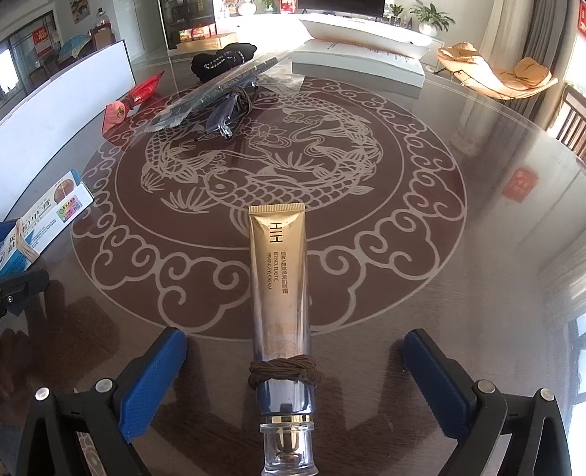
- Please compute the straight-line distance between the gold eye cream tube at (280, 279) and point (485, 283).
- Approximately 0.126 meters.
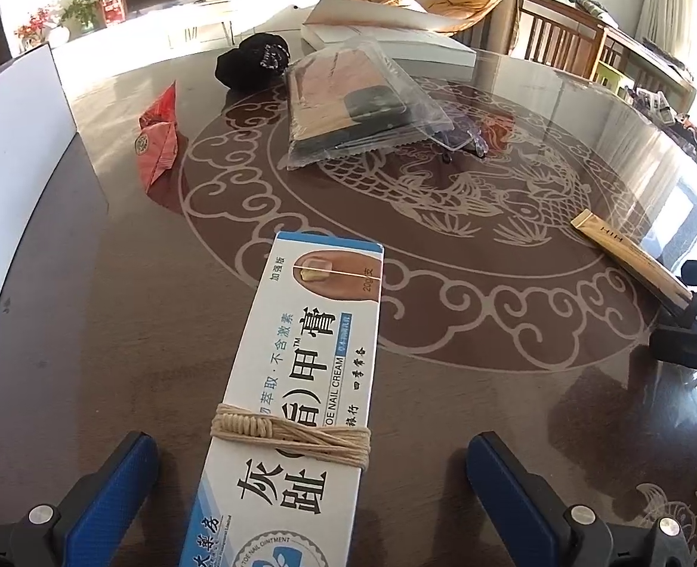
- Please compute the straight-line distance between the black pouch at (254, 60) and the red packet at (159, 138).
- Approximately 0.133 meters.
